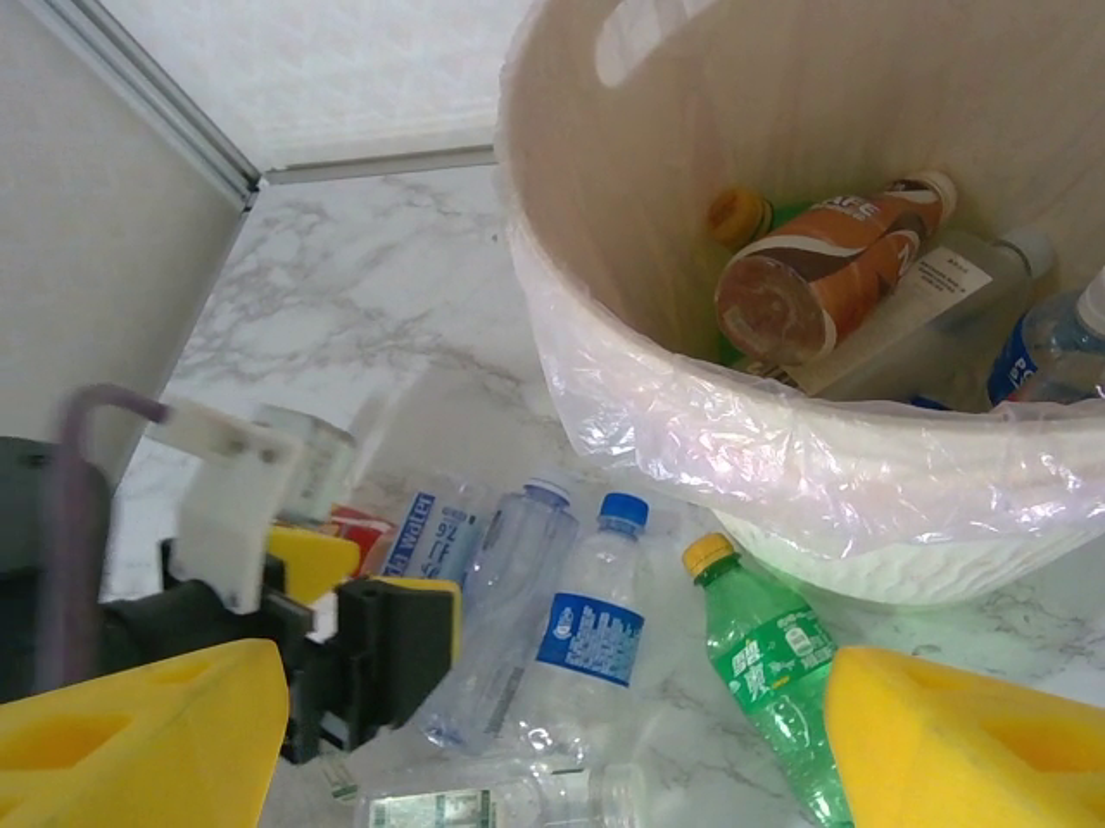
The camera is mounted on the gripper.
From this view, does the orange-brown bottle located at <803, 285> appear narrower than 2.2 cm?
No.
If you start at the bin located at <646, 104> and move toward the white label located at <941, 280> in the picture, do you go down or up?
Down.
For the bin located at <646, 104> to end up at the white label, does it shift right or left?
Right.
Which is it in the photo: is the orange-brown bottle up or down from the bin located at <646, 104>?
Down.
